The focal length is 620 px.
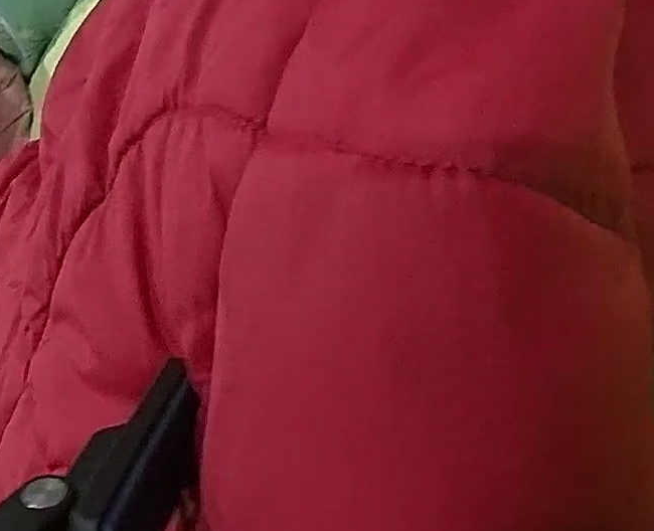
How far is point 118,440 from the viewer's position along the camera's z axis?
86 mm

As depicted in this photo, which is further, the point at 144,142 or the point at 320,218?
the point at 144,142

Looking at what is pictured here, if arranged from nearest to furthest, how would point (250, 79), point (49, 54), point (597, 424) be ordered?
point (597, 424) → point (250, 79) → point (49, 54)

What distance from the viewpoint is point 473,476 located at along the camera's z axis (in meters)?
0.062

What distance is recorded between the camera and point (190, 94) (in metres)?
0.116

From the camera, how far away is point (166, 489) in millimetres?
85

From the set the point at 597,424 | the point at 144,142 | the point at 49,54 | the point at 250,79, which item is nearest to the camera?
the point at 597,424

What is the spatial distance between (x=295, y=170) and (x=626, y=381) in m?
0.052

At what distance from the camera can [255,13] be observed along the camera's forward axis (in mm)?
108

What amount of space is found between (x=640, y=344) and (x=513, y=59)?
0.130 feet

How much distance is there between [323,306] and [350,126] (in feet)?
0.080

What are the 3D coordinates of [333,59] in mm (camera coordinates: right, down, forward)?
(1, -30, 87)

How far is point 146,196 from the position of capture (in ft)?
0.402

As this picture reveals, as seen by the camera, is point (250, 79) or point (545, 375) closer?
point (545, 375)

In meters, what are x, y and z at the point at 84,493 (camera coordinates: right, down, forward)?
(-0.033, 0.031, 0.075)

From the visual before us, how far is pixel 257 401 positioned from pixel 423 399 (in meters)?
0.024

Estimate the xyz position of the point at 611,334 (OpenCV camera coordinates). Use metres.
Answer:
(0.033, 0.009, 0.067)

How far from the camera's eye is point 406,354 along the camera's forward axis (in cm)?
6.8

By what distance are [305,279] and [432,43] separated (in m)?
0.035

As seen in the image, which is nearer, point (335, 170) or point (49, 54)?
point (335, 170)

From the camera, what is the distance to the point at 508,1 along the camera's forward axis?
0.077m

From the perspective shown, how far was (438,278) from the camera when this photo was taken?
6.8 centimetres

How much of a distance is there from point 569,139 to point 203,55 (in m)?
0.076
